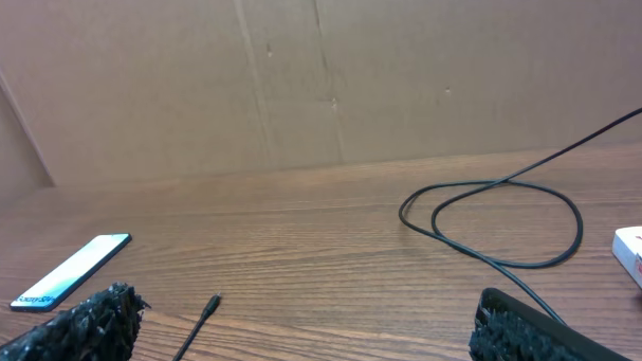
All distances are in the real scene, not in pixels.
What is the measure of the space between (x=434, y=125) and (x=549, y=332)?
1.800 ft

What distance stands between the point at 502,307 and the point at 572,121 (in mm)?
571

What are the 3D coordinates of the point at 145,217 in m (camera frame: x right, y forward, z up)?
(-0.322, 0.618, -0.068)

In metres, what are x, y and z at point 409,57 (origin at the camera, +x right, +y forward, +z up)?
(0.141, 0.548, 0.195)

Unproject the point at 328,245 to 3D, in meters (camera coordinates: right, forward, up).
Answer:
(0.009, 0.436, -0.082)

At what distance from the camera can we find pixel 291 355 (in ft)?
0.986

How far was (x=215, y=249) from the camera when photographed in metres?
0.479

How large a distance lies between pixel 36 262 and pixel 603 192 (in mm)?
831

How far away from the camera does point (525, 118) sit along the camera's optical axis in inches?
21.42

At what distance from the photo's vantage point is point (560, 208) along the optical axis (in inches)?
16.30

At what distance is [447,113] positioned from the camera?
1.873ft

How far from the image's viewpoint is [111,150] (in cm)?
80.4

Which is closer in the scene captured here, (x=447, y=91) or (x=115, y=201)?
(x=447, y=91)

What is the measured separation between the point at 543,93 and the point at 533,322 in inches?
21.97

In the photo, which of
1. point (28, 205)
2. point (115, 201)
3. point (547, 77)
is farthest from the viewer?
point (28, 205)

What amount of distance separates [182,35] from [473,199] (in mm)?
574

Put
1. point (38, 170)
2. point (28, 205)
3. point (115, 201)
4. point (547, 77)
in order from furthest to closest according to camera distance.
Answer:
point (38, 170), point (28, 205), point (115, 201), point (547, 77)

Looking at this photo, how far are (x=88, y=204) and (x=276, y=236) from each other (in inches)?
20.70

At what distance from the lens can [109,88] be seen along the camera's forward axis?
726mm

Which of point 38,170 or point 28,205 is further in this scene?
point 38,170

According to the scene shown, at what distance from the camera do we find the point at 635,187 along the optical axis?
42.2cm

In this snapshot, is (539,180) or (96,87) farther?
(96,87)

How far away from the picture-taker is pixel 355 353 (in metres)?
0.291
